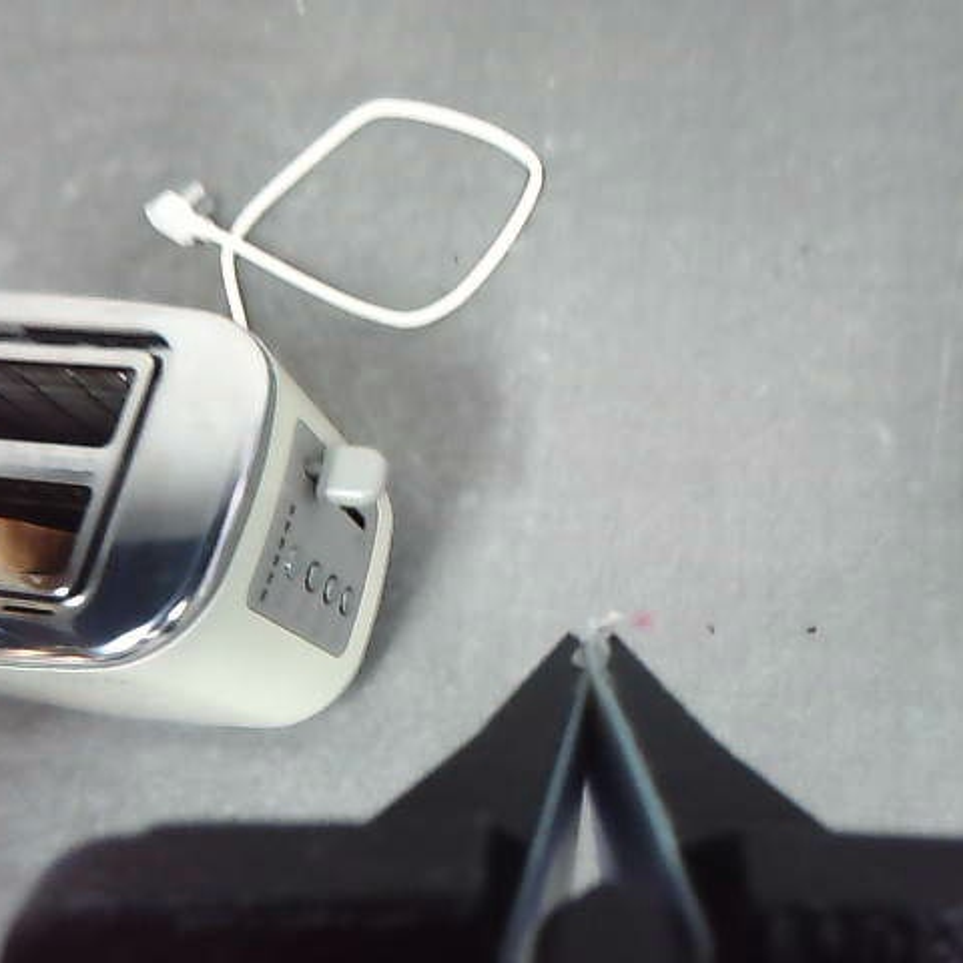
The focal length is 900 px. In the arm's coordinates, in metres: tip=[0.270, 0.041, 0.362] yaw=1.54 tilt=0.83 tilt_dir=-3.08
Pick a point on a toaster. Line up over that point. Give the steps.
Toaster: pixel (169, 536)
Spot straight below the gripper: (664, 839)
Error right in the picture ≈ -0.177 m
Error up in the picture ≈ 0.092 m
Picture right, in the arm's axes = (cos(yaw), sin(yaw)) = (cos(1.54), sin(1.54)) = (0.031, 1.000)
Picture up, in the arm's axes = (-sin(yaw), cos(yaw)) = (-1.000, 0.031)
Move = error right × picture right + error up × picture up = -0.177 × (0.031, 1.000) + 0.092 × (-1.000, 0.031) = (-0.097, -0.174) m
Target = tip + move = (0.270, 0.041) + (-0.097, -0.174) = (0.173, -0.133) m
Distance to move = √((-0.097)² + (-0.174)²) = 0.199 m
Lined up already (within 0.02 m)? 0.199 ≥ 0.02, so no
